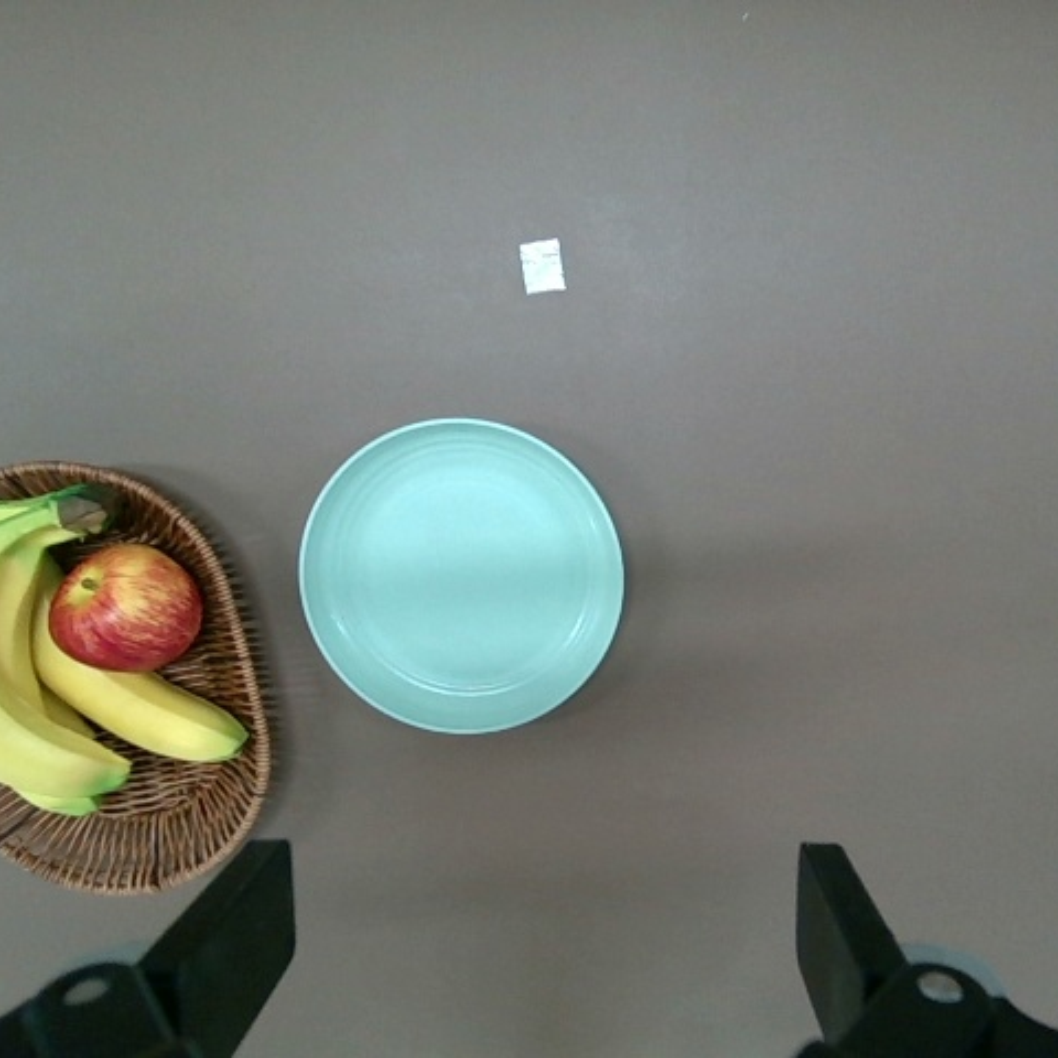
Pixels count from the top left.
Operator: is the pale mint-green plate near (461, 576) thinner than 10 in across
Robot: yes
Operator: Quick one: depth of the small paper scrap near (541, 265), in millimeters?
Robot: about 517 mm
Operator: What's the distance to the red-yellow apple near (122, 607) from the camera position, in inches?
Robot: about 18.5 in
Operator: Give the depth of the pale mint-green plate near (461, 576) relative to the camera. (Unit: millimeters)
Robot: about 546 mm
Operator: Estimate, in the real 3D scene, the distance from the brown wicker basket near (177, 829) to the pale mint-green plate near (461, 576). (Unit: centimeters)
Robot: about 25.2 cm
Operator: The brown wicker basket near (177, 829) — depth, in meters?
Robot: about 0.555 m
